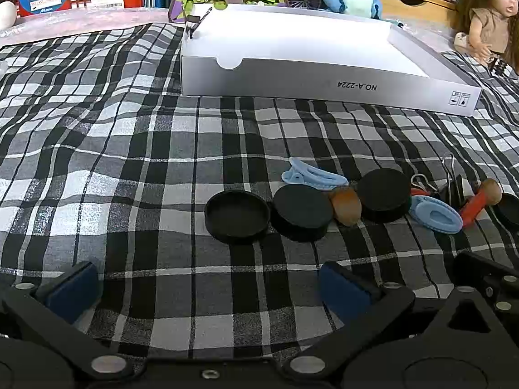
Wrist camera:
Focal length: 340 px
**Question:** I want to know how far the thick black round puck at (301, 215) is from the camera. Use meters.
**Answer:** Looks like 0.166 m.

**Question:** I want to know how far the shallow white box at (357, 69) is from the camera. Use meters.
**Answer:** Looks like 0.249 m.

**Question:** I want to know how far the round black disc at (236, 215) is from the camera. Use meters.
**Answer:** Looks like 0.172 m.

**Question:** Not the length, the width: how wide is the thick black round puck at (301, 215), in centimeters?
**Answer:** About 3.1 cm across.

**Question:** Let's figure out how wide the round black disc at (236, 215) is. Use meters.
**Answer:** That'd be about 0.033 m.

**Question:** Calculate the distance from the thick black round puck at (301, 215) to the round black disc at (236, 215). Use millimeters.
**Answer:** The distance is about 33 mm.

